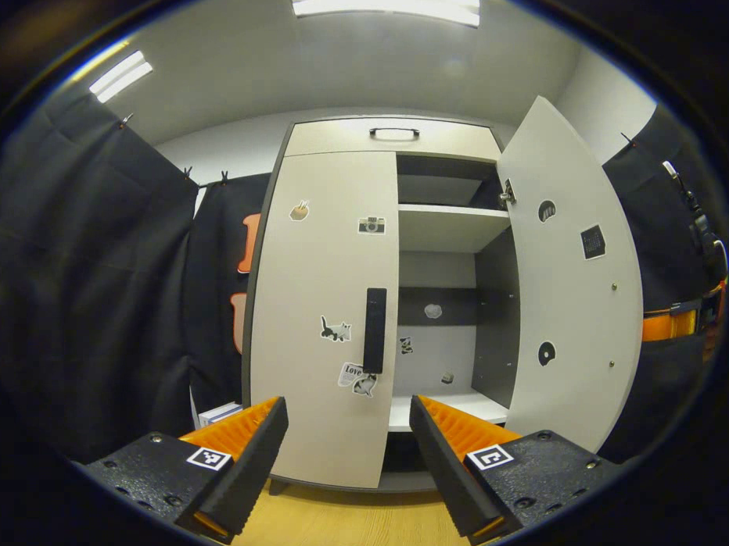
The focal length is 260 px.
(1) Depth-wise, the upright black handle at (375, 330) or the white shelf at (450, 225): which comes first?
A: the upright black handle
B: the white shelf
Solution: A
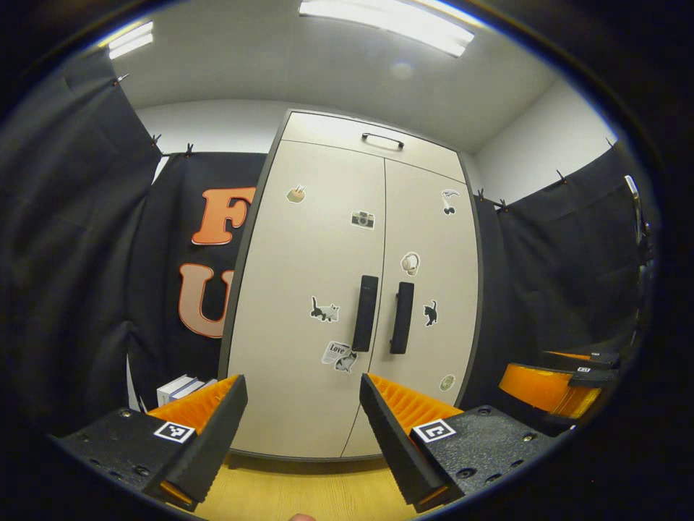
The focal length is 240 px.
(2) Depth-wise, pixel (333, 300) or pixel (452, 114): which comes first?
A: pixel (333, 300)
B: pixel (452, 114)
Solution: A
